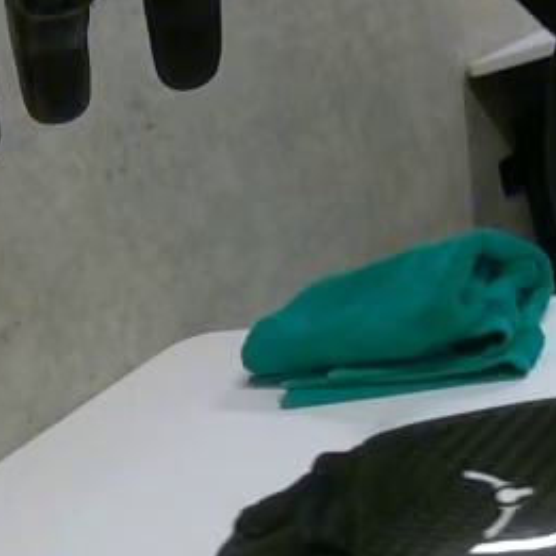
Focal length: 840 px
The estimate for the length of the towel at x=444, y=314 is 0.25 m.
Seen from the camera, the towel at x=444, y=314 lies at a depth of 0.60 m.
